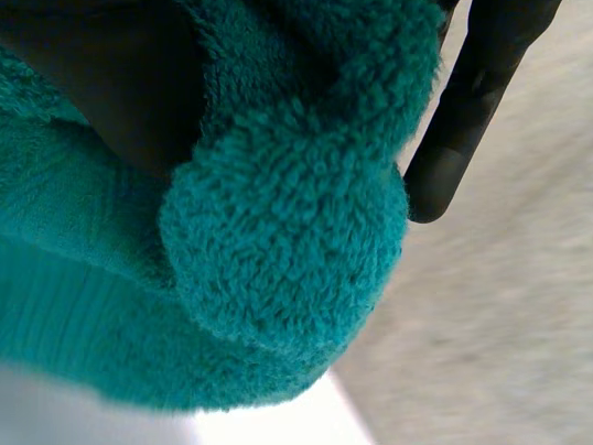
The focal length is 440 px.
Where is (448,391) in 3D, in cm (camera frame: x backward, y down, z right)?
(-54.6, 21.0, 18.9)

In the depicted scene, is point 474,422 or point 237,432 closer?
point 237,432

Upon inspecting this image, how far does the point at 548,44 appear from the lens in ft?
2.014

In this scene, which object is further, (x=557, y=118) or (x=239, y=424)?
(x=557, y=118)

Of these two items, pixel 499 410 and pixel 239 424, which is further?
pixel 499 410

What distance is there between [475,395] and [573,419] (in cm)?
10.1

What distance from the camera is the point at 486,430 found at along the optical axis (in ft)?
1.698

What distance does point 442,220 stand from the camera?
2.000 feet

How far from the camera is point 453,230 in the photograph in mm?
599

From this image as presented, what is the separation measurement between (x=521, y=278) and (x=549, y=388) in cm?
12.9

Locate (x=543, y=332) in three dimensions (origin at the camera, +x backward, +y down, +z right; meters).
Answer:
(-0.521, 0.131, 0.295)

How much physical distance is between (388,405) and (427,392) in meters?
0.053

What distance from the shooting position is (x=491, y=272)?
0.564 metres

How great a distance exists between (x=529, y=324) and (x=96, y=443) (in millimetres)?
490

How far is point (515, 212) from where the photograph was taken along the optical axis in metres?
0.572

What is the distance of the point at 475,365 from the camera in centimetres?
54.2

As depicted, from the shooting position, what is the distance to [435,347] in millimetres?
567

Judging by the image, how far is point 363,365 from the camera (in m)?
0.600

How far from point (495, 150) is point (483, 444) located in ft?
1.237

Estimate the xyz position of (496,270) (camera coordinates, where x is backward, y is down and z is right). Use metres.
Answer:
(-0.562, 0.061, 0.257)

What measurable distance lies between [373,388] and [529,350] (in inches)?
7.84
